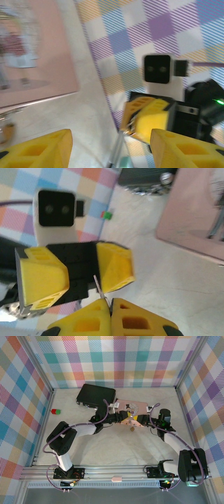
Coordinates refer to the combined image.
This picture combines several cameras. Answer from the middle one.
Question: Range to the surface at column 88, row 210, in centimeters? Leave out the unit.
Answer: 82.5

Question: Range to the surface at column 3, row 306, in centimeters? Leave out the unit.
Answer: 27.4

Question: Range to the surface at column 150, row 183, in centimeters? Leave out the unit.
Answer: 35.1

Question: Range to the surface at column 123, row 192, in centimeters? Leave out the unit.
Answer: 66.3

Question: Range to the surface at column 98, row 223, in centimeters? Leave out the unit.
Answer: 85.1

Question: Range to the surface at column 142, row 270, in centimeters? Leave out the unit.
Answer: 40.7

